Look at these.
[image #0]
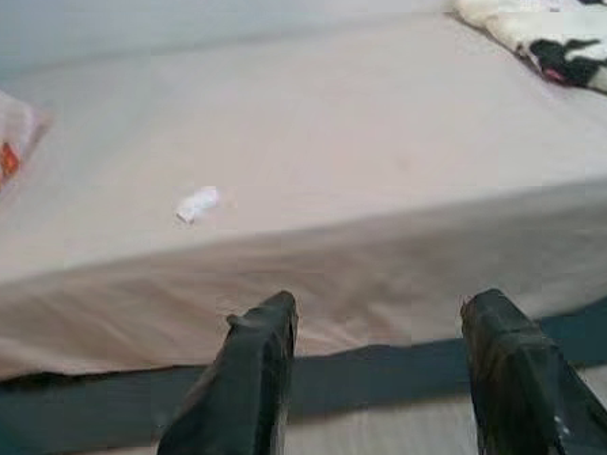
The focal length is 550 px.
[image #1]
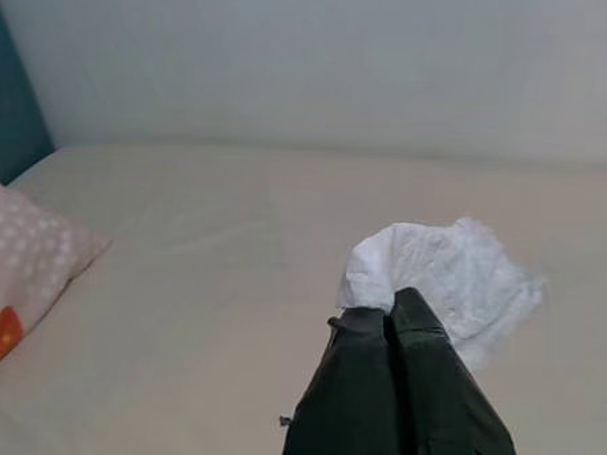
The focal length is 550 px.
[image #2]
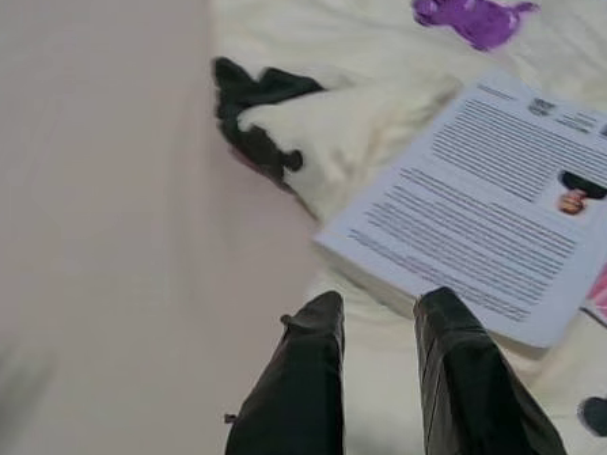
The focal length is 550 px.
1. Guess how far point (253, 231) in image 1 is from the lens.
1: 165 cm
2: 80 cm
2
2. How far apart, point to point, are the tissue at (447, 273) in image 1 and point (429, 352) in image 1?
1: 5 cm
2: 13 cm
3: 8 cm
1
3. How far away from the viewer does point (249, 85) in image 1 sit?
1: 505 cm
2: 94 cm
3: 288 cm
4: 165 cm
2
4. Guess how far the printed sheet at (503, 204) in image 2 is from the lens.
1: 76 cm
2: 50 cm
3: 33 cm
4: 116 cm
3
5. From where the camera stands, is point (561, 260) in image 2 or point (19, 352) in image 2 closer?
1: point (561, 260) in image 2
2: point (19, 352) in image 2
1
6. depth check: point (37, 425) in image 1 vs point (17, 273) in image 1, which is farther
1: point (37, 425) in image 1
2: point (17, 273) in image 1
2
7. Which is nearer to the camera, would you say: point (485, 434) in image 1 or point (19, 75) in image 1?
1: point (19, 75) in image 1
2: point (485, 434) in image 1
2
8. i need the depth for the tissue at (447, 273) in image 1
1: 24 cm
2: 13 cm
2
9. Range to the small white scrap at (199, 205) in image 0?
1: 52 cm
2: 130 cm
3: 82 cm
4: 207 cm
3
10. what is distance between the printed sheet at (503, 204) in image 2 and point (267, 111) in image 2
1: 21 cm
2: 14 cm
1
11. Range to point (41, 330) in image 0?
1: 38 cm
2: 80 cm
2
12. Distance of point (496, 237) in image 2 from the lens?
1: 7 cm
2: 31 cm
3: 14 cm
2
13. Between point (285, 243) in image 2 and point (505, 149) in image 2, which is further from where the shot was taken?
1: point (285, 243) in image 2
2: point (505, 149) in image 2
1
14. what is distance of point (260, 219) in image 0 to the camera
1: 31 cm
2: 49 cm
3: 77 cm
3
